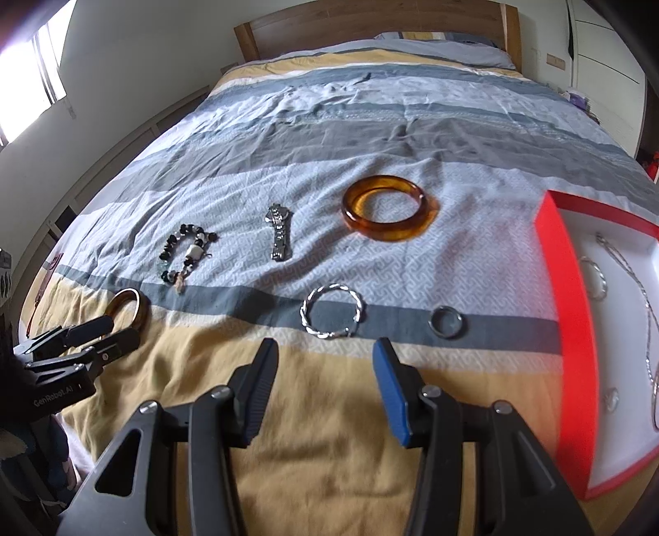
Operator: What's the camera's distance to pixel (171, 276)?
a. 21cm b. 37cm
Robot: a
Operator: What's the camera's distance to pixel (489, 394)?
a. 15cm b. 11cm
Robot: b
Operator: What's the camera's distance to pixel (484, 400)?
a. 11cm b. 7cm c. 5cm
Robot: a
